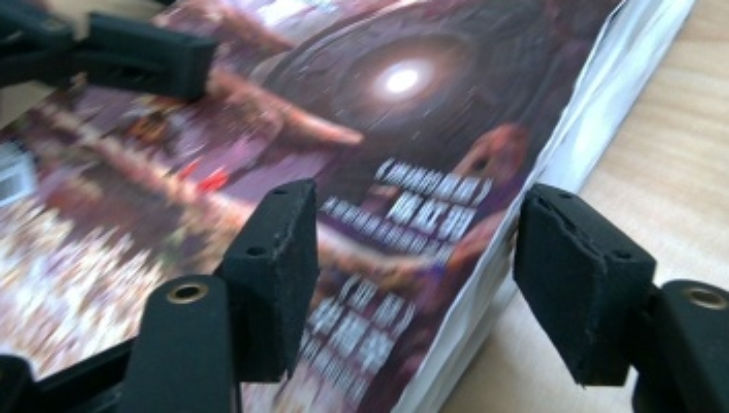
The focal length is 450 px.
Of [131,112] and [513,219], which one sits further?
[131,112]

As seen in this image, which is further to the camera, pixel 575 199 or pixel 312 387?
pixel 312 387

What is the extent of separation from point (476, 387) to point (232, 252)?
0.076 meters

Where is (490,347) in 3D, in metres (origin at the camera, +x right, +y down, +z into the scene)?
(0.034, 0.038, 0.120)

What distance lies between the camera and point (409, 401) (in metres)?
0.105

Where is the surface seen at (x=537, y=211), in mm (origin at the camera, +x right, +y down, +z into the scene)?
(35, 1, 90)

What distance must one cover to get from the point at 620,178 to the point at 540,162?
0.040 m

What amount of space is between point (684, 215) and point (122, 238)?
175 millimetres

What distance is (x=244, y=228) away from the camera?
83 mm

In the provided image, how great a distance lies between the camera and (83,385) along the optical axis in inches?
2.57

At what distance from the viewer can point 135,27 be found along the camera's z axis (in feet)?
0.478

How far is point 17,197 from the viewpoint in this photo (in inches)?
6.45

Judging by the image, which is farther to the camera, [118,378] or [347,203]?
[347,203]

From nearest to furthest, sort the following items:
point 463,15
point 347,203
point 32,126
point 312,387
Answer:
1. point 312,387
2. point 347,203
3. point 463,15
4. point 32,126

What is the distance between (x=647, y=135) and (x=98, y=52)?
181 mm

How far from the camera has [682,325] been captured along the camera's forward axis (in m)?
0.061

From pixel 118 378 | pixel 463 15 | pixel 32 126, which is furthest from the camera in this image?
pixel 32 126

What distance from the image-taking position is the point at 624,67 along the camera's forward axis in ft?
0.470

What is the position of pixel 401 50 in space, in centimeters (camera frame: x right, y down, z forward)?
(1.4, -5.6, 16.1)

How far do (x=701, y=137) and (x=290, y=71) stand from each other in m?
0.144

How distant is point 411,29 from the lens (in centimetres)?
16.5

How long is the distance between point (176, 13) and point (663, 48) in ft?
0.647

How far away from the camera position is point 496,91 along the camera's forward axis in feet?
0.447
